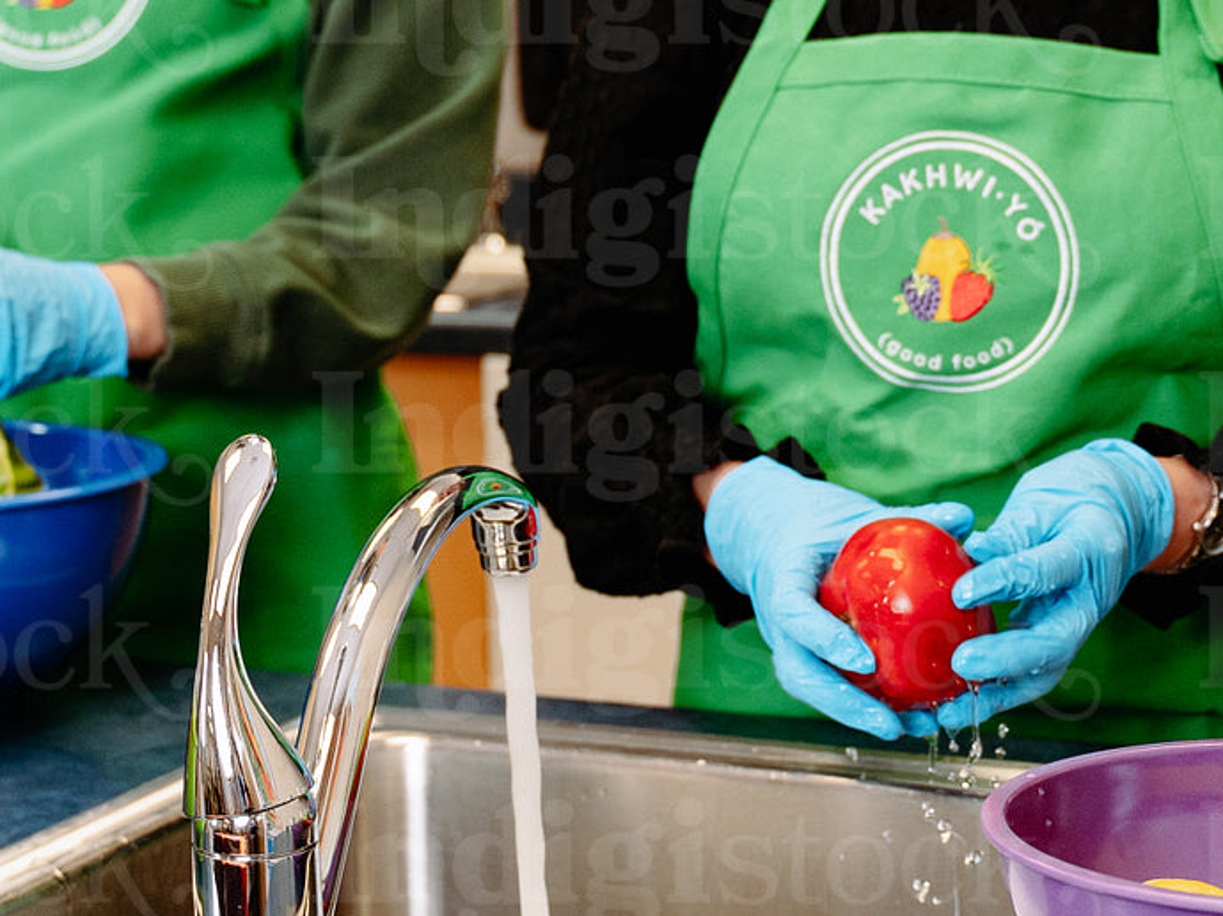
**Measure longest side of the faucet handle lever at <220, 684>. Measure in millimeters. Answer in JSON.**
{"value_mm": 143}

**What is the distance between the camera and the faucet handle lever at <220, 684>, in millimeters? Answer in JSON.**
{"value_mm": 1408}

